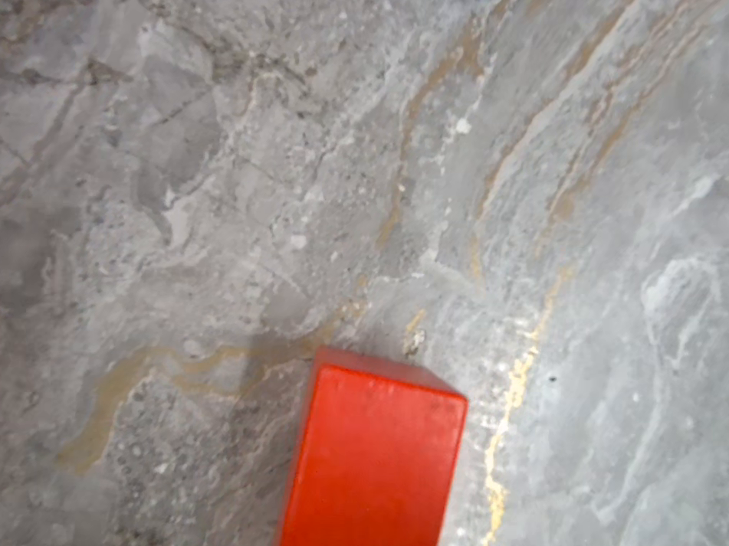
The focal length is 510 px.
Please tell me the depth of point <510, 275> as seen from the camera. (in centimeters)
12.5 centimeters.

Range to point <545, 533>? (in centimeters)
12.5 centimeters.

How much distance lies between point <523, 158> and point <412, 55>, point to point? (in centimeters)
3.5 centimeters.

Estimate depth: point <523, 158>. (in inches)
4.9 inches.

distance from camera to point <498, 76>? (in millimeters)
125 millimeters.

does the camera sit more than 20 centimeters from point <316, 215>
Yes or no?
No.

